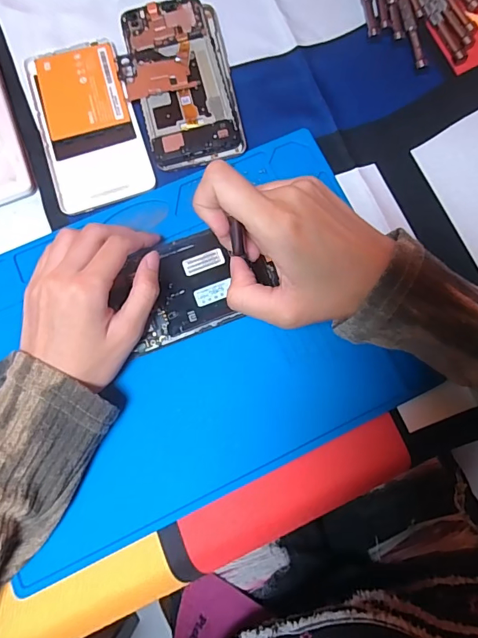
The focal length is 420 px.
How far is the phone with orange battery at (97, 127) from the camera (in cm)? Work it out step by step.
Edge pixels: (69, 47), (112, 204)
Actual size ≈ 13.3 cm
Size in the image = √((112 − 69)² + (204 − 47)²) = 163 px
Distance = focal length × actual size / size in the image = 420 × 13.3 / 163 = 34.3 cm
